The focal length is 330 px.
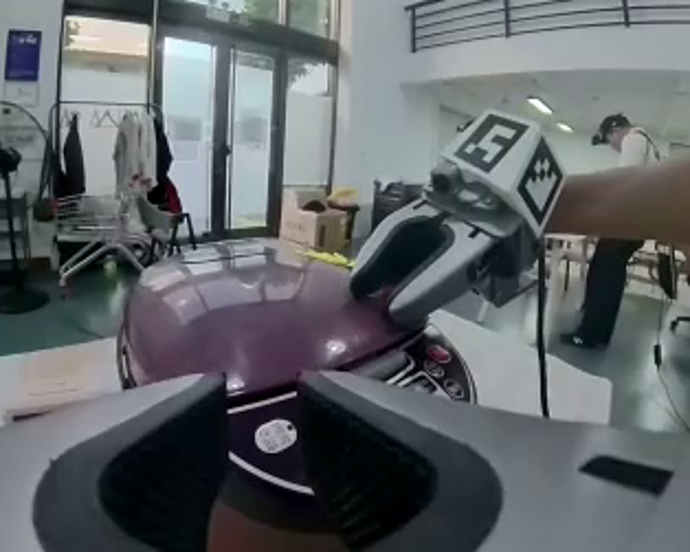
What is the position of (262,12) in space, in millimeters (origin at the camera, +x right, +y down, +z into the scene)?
(-871, -3224, 3190)

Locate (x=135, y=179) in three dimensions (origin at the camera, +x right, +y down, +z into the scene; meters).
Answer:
(-1.709, -0.764, 2.282)

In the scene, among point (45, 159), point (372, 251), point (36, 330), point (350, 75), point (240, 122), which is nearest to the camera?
point (372, 251)

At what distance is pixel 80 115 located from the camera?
2062 millimetres

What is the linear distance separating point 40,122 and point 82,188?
2.275 feet

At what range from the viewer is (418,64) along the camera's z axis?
4772 mm

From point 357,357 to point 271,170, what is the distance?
13.513 feet

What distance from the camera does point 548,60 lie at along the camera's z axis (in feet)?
11.544

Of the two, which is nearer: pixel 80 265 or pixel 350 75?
pixel 80 265

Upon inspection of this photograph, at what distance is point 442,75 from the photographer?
4566 mm

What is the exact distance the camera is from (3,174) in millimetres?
1338

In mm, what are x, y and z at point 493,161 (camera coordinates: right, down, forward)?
(118, -84, 246)

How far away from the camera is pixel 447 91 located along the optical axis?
544.9 centimetres

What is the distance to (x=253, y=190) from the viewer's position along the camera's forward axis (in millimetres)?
3907

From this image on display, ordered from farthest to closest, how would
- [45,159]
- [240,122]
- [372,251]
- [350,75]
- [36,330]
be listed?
1. [350,75]
2. [240,122]
3. [45,159]
4. [36,330]
5. [372,251]

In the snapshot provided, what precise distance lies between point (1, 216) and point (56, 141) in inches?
31.55

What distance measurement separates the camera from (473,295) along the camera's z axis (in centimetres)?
316.6

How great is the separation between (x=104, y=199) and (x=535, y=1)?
564.8 cm

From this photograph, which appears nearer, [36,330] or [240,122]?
[36,330]

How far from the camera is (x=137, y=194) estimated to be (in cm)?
218.3

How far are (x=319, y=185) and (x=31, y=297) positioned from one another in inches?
150.50

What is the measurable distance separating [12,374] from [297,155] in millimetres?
4278

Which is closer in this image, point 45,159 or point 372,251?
point 372,251
